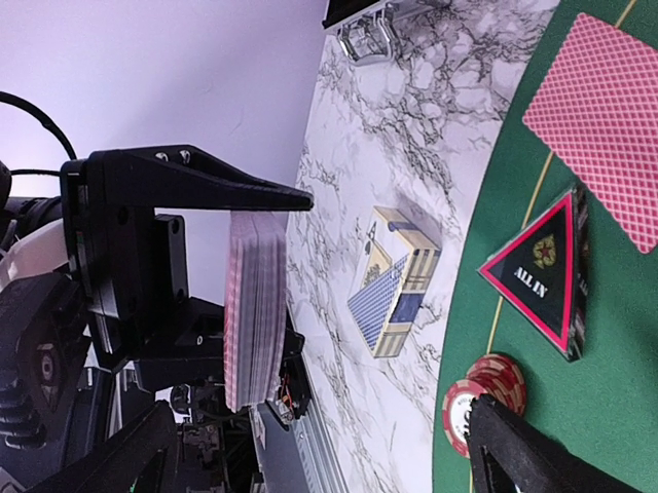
What's the remaining forward stroke to the deck at (252, 309)? Answer: The approach-axis offset between the TCP and the deck at (252, 309) is 2.0 cm.
Before approaching the deck at (252, 309), how far must I move horizontally and vertically to be lined up? Answer: The sideways and vertical offset from the gripper's axis to the deck at (252, 309) is 2.1 cm left and 2.7 cm up.
